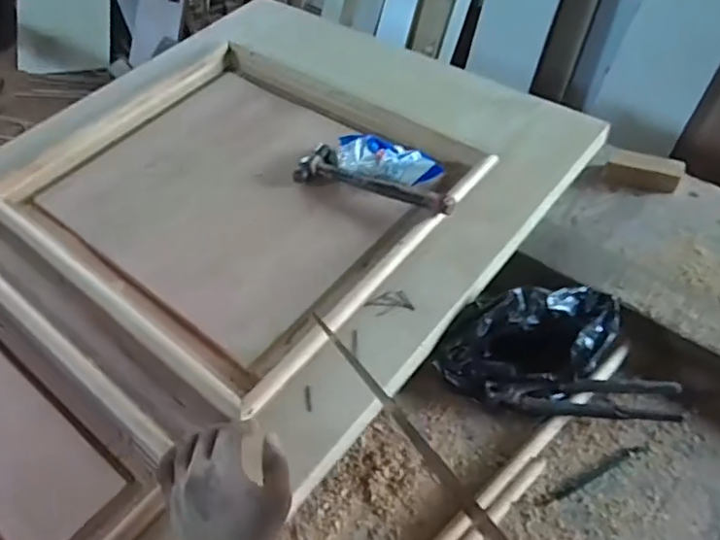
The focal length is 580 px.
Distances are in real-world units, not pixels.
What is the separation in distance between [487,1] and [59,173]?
141.4 cm

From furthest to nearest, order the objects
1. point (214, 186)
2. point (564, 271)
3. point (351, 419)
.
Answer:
point (214, 186)
point (564, 271)
point (351, 419)

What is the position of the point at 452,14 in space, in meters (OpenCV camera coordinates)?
(0.298, -0.826, 1.868)

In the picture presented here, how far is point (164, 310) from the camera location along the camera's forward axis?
733 mm

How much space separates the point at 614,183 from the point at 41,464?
2.960ft

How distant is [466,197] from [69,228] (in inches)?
22.71

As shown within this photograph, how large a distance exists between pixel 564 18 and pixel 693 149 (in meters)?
0.554

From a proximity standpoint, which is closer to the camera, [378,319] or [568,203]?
[378,319]

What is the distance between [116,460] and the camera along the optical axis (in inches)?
23.99

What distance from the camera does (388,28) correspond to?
2003mm

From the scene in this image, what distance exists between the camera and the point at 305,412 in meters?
0.618

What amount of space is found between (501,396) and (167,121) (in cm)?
66.7

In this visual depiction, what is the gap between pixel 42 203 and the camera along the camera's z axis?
34.56 inches

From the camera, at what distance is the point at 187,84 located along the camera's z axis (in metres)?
1.028

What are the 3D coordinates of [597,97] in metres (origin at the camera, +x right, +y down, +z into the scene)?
(0.726, -0.528, 1.772)

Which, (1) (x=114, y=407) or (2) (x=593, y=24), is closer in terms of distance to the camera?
(1) (x=114, y=407)

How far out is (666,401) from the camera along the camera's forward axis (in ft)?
2.235

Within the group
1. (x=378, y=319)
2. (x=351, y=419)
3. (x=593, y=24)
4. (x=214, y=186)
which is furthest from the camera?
(x=593, y=24)

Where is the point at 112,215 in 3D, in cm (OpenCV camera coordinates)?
(-36.8, -8.2, 86.1)

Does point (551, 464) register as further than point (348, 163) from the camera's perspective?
No

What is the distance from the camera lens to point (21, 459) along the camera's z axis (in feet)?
2.020

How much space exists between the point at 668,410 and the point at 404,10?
166.9cm

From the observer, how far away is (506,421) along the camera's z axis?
685mm
